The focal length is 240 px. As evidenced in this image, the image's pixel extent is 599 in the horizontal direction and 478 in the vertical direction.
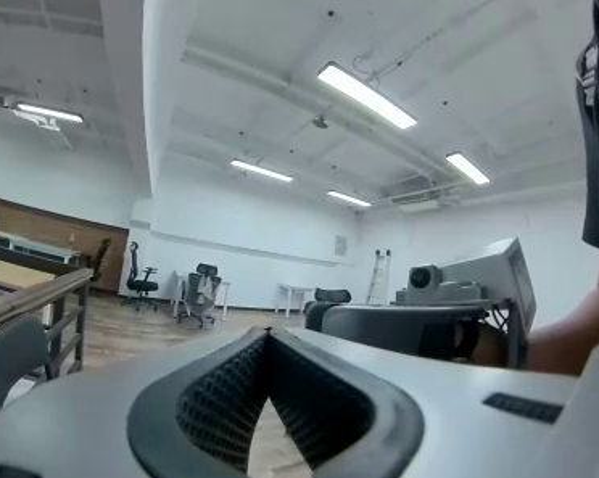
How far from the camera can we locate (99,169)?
372.8cm

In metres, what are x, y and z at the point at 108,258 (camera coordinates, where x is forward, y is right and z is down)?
(3.916, -3.709, 0.469)

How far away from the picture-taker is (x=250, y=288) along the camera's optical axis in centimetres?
555.1

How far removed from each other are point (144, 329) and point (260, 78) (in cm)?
371.8

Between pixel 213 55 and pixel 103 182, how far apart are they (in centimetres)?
351.9

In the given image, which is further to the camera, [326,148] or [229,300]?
[229,300]

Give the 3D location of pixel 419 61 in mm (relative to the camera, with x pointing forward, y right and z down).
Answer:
(2224, 1420, -1935)

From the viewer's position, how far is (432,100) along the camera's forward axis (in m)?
2.825

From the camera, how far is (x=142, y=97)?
3.932 feet

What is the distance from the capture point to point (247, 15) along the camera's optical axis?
1773mm

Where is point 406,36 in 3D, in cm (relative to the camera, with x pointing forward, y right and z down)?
(191.7, 116.6, -200.6)

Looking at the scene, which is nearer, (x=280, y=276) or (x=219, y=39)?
(x=219, y=39)

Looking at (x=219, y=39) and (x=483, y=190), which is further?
(x=483, y=190)

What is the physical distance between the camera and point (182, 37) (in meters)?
1.746

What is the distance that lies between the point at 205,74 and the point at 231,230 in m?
3.361

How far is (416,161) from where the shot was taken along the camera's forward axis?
4.299m

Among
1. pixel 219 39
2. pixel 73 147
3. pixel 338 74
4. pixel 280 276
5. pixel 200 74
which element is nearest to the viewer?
pixel 338 74

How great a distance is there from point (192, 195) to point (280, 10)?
12.963 feet

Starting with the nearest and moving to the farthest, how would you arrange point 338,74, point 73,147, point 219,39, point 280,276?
point 338,74 → point 219,39 → point 73,147 → point 280,276

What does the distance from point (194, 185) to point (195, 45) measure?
3.156 m

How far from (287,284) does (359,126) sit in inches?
158.29

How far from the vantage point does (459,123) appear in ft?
10.491

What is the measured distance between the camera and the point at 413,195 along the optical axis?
5307 millimetres
